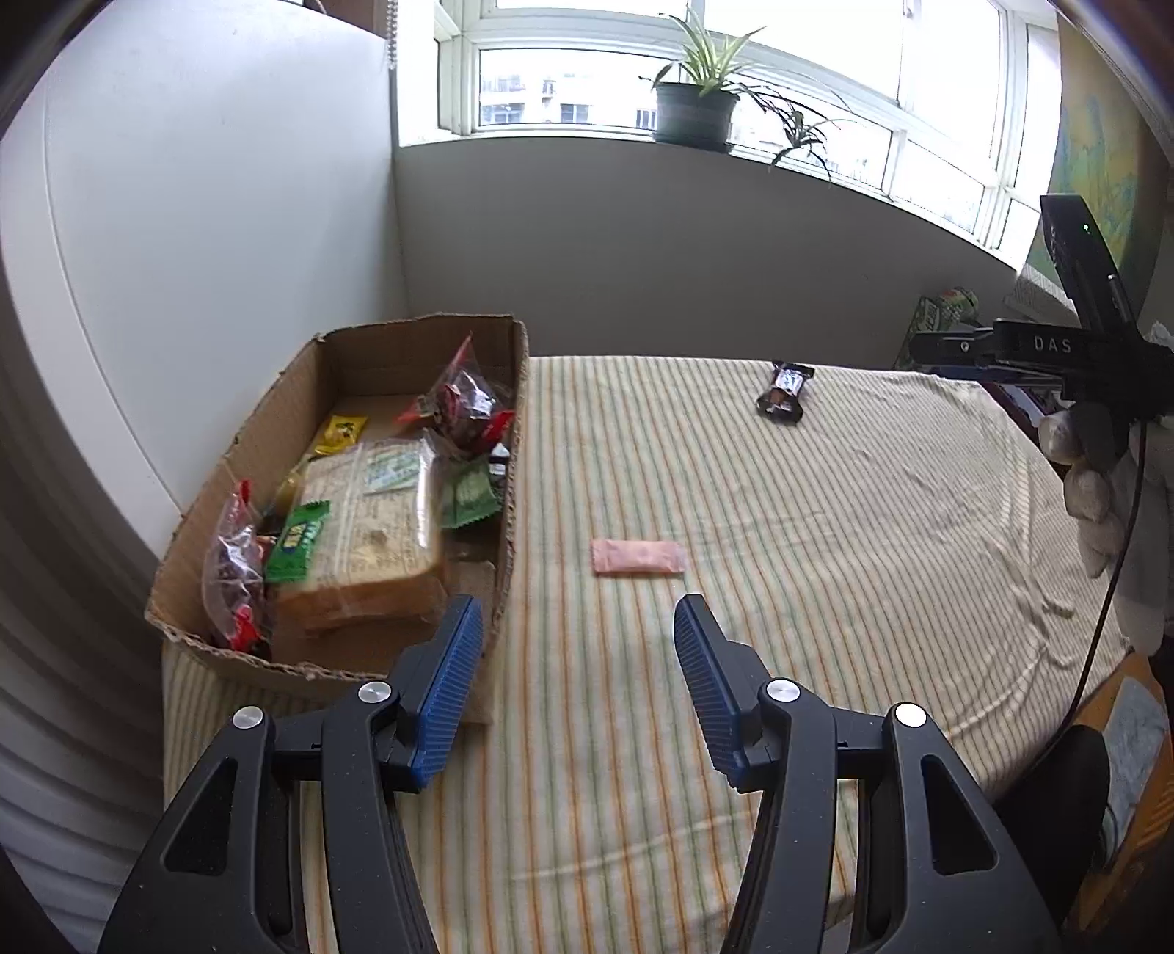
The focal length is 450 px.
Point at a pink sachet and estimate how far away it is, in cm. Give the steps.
Pixel: (636, 555)
Opposite edges: (591, 557), (686, 557)
Span in pixels = 686 - 591 = 95 px
Real span ≈ 5.3 cm
Distance = focal length · real span / span in pixels = 450 · 5.3 / 95 = 25.1 cm
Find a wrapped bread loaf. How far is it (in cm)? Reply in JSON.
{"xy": [374, 535], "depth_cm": 19.1}
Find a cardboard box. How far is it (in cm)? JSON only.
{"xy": [348, 649], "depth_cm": 18.8}
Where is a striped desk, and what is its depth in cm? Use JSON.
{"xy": [843, 551], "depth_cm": 25.1}
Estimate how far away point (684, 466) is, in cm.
29.7
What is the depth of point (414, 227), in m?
0.628
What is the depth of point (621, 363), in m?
0.385
